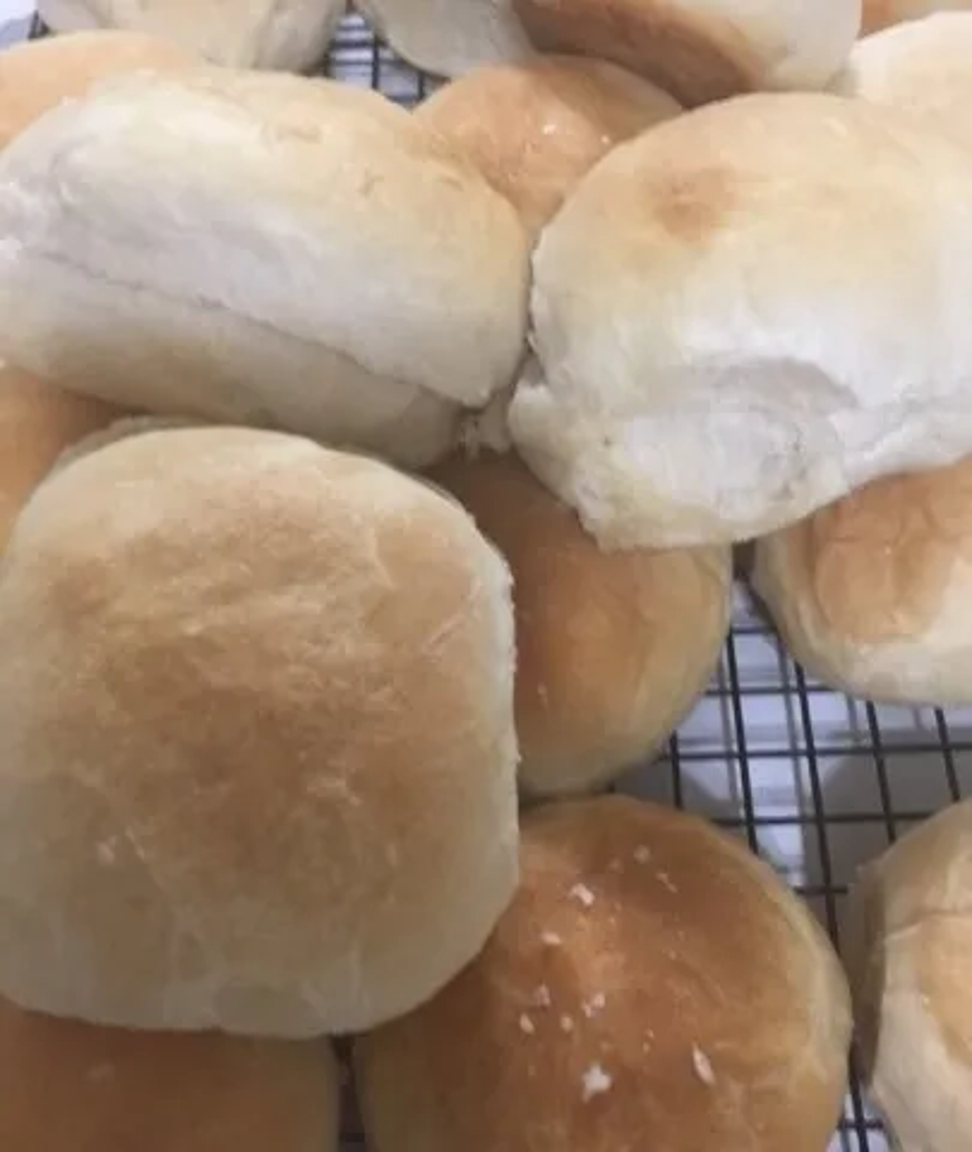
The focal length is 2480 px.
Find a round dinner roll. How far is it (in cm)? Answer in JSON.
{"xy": [594, 630], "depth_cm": 39.1}
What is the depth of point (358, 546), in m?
0.338
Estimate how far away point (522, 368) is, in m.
0.366
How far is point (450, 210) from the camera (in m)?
0.352
